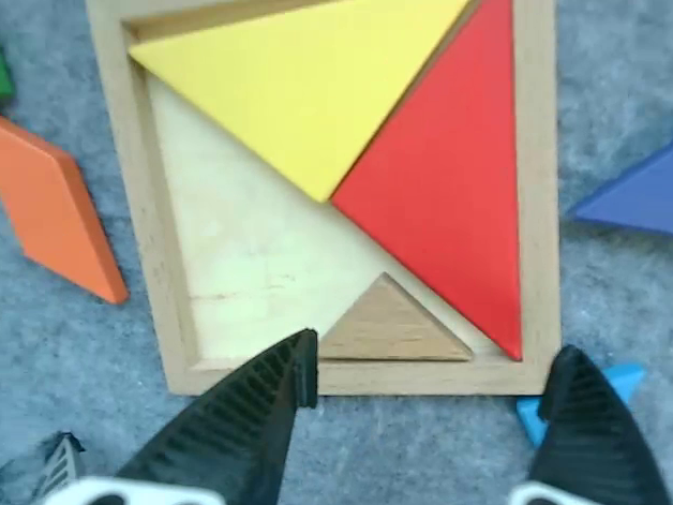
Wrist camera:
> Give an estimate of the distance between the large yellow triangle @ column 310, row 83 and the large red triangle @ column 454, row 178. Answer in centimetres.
4.4 cm
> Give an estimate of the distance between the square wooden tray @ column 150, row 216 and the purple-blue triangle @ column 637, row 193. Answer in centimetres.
13.1 cm
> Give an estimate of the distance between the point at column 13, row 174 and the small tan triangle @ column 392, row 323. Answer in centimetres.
12.5 cm
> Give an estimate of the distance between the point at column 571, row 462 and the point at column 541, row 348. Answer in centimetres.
4.9 cm
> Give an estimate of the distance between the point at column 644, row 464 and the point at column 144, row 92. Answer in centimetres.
14.8 cm
